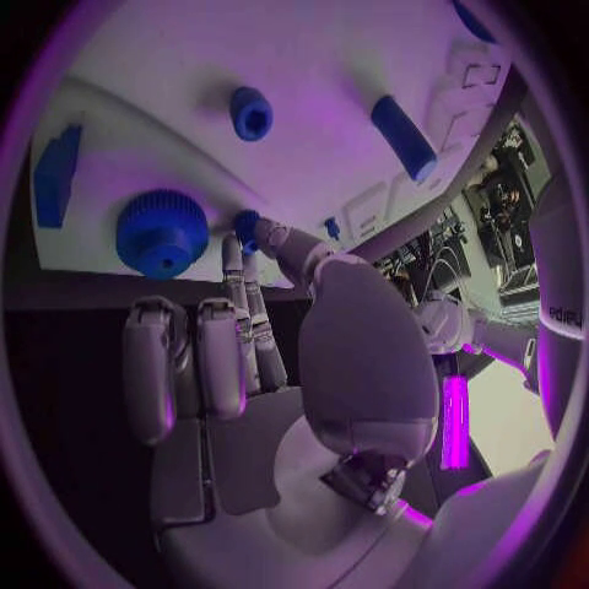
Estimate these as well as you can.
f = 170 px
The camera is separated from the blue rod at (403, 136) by 51 mm.
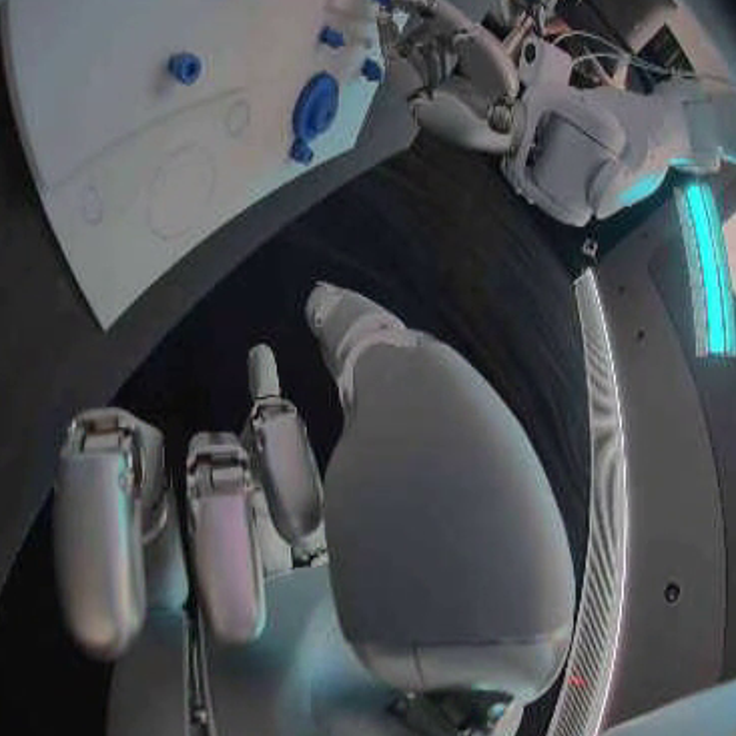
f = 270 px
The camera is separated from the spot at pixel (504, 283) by 1464 mm.
